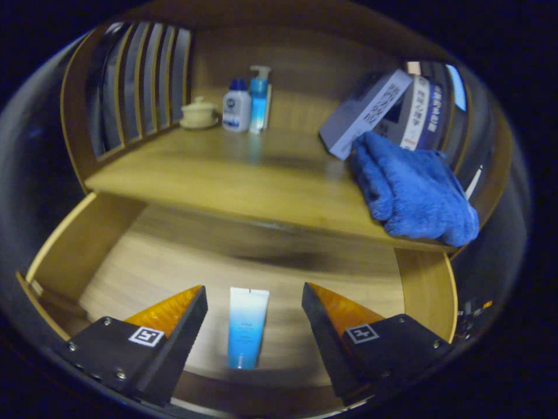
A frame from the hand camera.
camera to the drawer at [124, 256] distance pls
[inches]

8.9 inches.

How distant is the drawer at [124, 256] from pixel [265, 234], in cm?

About 25.4 centimetres, straight-line.

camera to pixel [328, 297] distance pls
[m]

0.115 metres, roughly.

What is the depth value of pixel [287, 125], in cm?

Estimated at 44.4 centimetres.

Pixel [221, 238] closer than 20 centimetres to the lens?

No

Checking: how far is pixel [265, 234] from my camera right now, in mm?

Pixel [265, 234] sits about 333 millimetres away.

